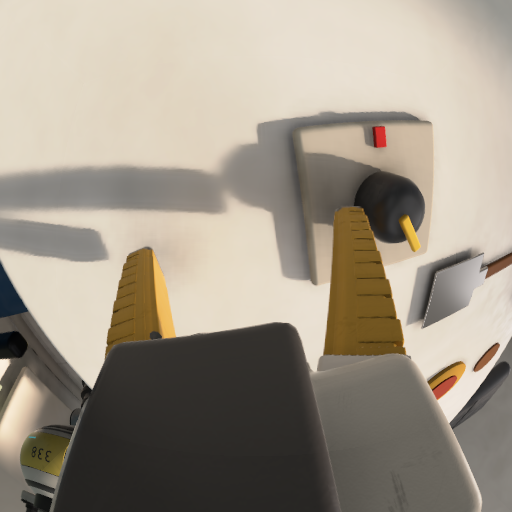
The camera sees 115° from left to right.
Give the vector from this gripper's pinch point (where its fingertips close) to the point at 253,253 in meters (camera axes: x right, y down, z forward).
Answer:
(0.006, 0.006, 0.033)

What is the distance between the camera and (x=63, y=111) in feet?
0.417

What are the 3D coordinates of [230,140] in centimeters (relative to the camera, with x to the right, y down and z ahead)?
(-1.7, -7.8, 16.1)

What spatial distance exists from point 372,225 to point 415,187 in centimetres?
4.3

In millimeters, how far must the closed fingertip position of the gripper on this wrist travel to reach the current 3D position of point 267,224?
33

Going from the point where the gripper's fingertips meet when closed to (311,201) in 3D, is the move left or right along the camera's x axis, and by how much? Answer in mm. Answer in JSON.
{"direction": "right", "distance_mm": 47}

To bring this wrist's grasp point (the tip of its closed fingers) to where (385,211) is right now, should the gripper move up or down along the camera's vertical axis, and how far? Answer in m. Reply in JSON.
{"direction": "up", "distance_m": 0.022}

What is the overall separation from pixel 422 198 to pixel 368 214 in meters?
0.045

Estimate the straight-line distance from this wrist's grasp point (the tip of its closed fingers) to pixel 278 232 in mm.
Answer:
39

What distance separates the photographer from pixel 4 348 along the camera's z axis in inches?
14.02

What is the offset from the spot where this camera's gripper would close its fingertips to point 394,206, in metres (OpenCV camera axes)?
(0.100, -0.025, -0.018)

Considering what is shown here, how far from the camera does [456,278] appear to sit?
0.246 m

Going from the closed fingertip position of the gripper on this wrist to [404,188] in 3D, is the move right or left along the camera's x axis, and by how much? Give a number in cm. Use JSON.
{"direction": "right", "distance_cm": 10.8}

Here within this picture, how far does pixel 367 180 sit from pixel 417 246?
6.2cm

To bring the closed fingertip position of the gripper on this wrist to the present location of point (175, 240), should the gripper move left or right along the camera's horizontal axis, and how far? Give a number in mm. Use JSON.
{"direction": "left", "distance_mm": 54}

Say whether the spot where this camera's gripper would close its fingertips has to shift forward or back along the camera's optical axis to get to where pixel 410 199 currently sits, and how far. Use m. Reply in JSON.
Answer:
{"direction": "back", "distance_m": 0.020}

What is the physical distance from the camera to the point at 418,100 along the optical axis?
15.8cm

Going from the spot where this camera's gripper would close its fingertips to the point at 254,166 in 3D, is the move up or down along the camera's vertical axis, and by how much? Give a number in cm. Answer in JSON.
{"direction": "up", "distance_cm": 5.5}

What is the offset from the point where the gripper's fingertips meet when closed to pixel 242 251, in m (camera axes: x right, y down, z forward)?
(-0.003, 0.004, 0.031)

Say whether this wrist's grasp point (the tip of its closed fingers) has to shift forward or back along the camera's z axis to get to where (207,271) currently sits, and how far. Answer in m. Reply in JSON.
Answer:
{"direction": "forward", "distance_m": 0.035}
